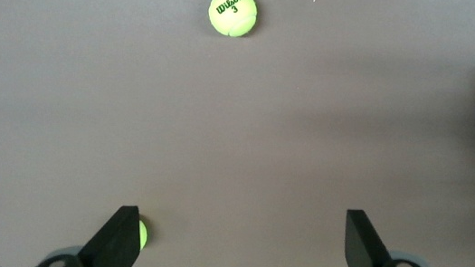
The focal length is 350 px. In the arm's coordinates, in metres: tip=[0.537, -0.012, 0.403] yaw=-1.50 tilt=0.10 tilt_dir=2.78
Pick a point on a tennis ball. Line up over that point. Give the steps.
Tennis ball: pixel (232, 6)
Going straight down, the gripper lands at: (269, 90)
Error right in the image: about -0.046 m
Error up in the image: about 0.128 m
Image right, in the arm's axes = (cos(yaw), sin(yaw)) = (cos(-1.50), sin(-1.50)) = (0.071, -0.997)
Image up, in the arm's axes = (-sin(yaw), cos(yaw)) = (0.997, 0.071)
Move = error right * image right + error up * image up = -0.046 * (0.071, -0.997) + 0.128 * (0.997, 0.071) = (0.124, 0.055) m
Goal = tip + move = (0.537, -0.012) + (0.124, 0.055) = (0.661, 0.043) m
Distance to move = sqrt(0.124^2 + 0.055^2) = 0.136 m
Lined up before the move (within 0.02 m)? 0.136 >= 0.02, so no
